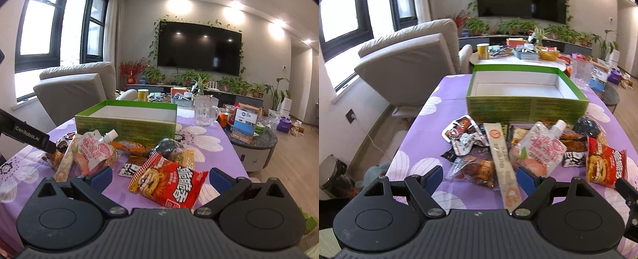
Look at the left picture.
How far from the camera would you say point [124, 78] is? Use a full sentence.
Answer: Measured from the camera, point [124, 78] is 262.0cm away.
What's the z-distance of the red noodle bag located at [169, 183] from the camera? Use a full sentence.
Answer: Measured from the camera, the red noodle bag located at [169, 183] is 20.9cm away.
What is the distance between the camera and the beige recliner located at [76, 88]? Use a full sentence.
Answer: The range from the camera to the beige recliner located at [76, 88] is 70.3cm.
